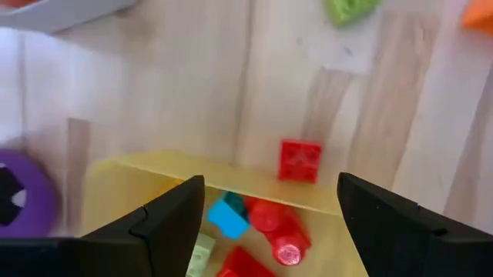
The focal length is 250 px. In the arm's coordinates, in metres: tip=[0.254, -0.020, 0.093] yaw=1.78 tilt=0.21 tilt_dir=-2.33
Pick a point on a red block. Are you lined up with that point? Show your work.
Red block: at (300, 161)
Where the gripper would land: (275, 141)
Offset right in the image ≈ 0.020 m
Offset up in the image ≈ -0.015 m
Image right, in the arm's axes = (cos(yaw), sin(yaw)) = (cos(1.78), sin(1.78)) = (-0.208, 0.978)
Image up, in the arm's axes = (-sin(yaw), cos(yaw)) = (-0.978, -0.208)
Move = offset right × image right + offset up × image up = 0.020 × (-0.208, 0.978) + (-0.015) × (-0.978, -0.208) = (0.011, 0.023) m
Target = tip + move = (0.254, -0.020) + (0.011, 0.023) = (0.265, 0.003) m
Length of the move = √(0.011² + 0.023²) = 0.025 m
Lined up (within 0.02 m)? 0.025 ≥ 0.02, so no
